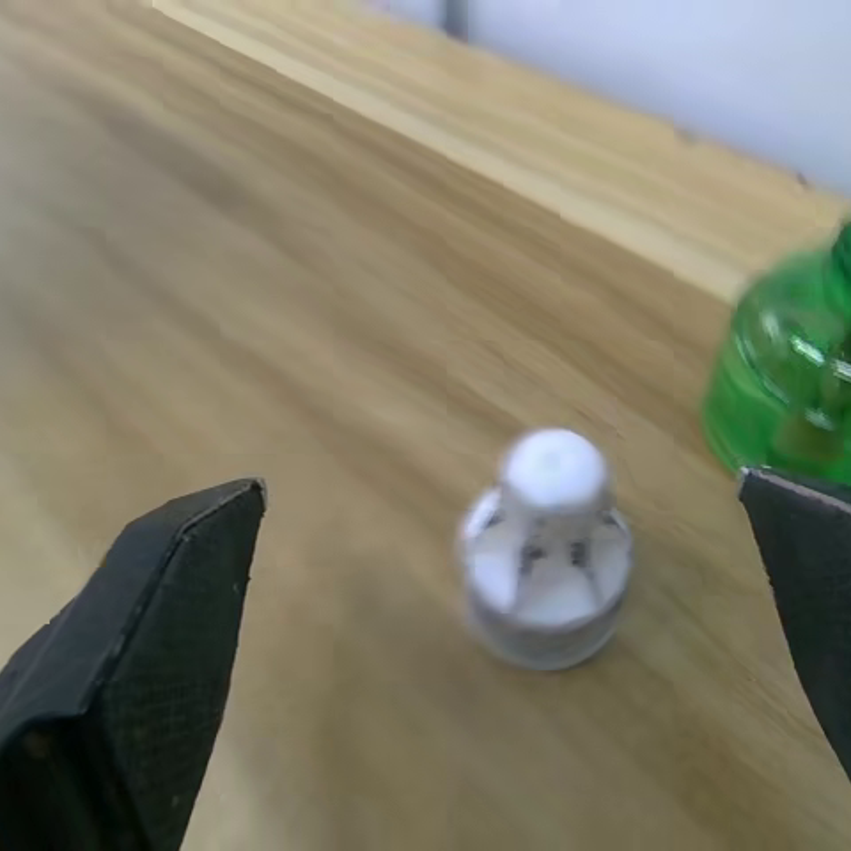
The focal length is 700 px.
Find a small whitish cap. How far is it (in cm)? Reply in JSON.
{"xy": [555, 470], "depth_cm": 9.6}
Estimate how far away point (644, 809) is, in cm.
9.9
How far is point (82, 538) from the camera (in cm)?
12.8
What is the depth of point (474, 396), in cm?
14.8
